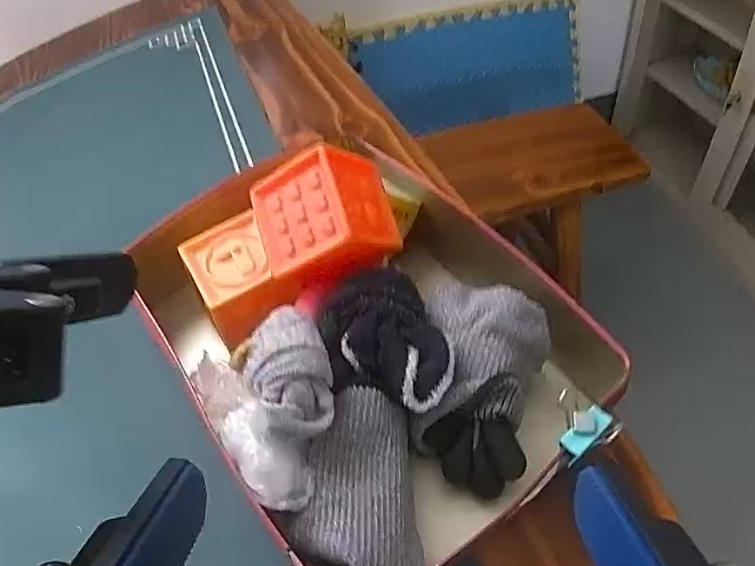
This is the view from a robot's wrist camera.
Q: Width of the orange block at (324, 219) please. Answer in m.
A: About 0.070 meters
